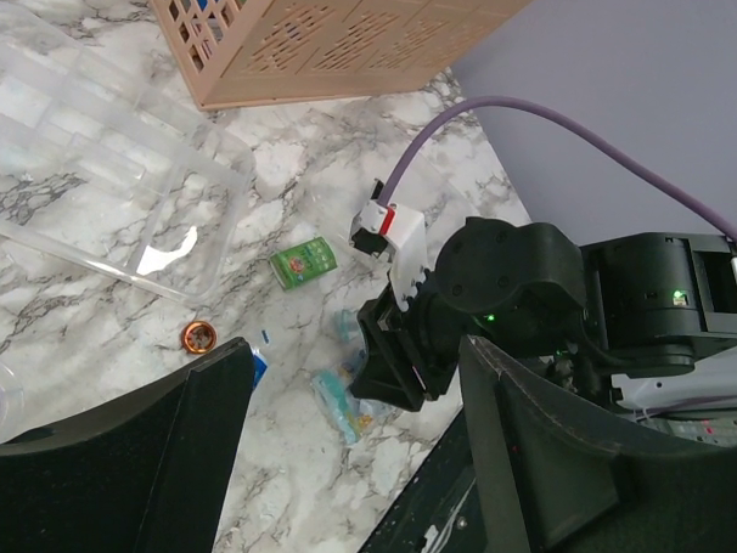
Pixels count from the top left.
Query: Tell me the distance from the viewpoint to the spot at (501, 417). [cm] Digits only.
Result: 10.0
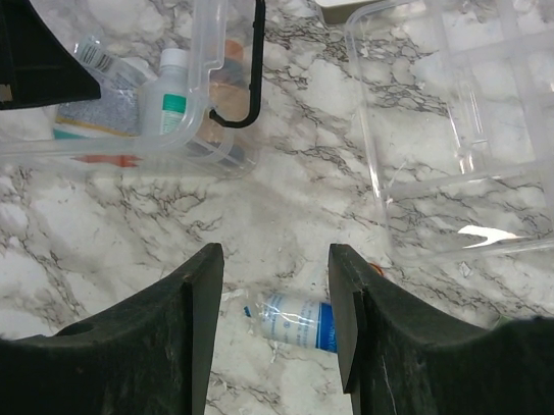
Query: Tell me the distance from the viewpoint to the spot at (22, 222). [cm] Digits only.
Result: 41.3
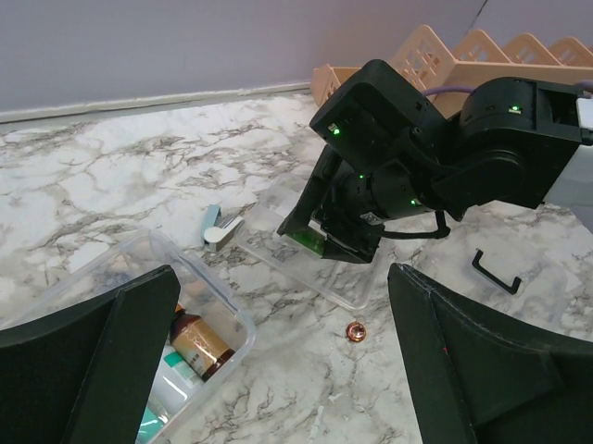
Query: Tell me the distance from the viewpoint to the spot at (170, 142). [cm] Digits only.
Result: 59.0
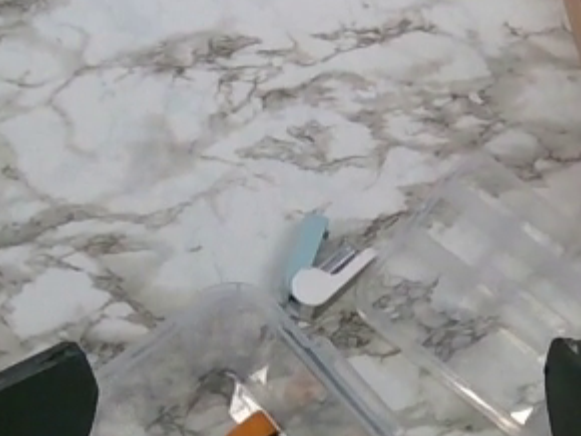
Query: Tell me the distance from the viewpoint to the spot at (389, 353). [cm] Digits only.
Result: 50.2
